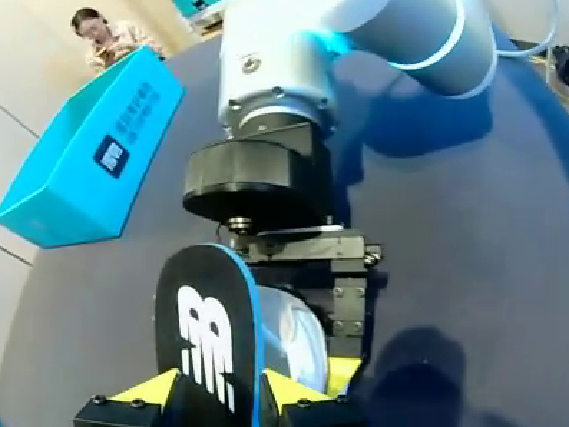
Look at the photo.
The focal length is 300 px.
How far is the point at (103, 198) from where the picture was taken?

Around 38 cm.

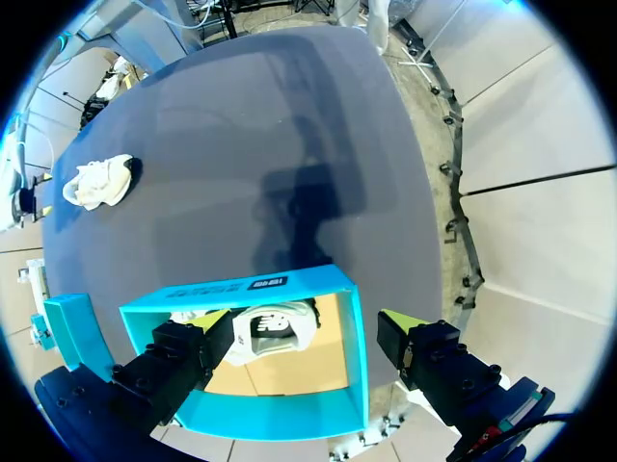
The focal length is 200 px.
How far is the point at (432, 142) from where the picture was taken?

Around 116 cm.

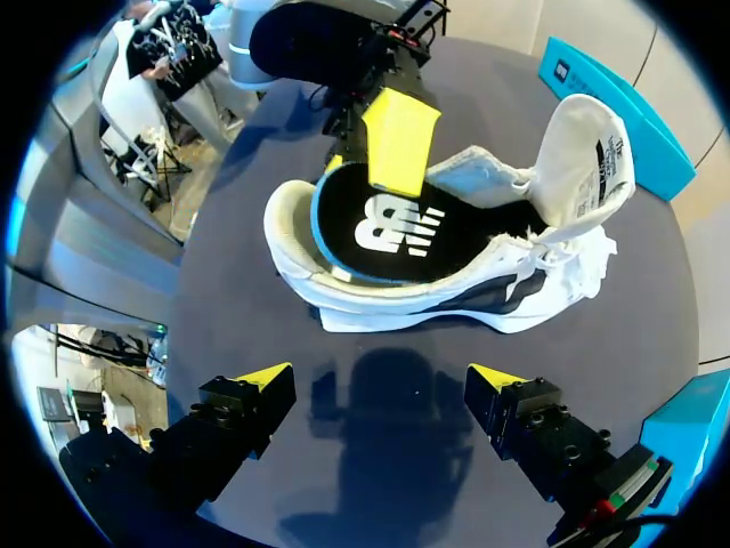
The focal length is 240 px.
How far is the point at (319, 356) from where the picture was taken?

Around 20 cm.

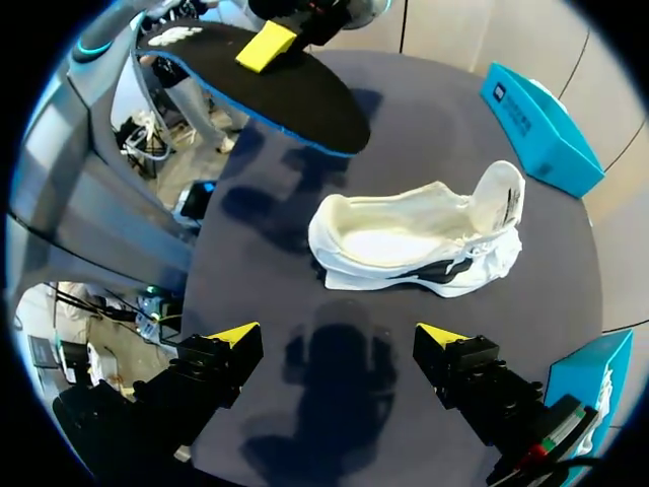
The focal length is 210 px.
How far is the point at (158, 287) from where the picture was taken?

Around 50 cm.

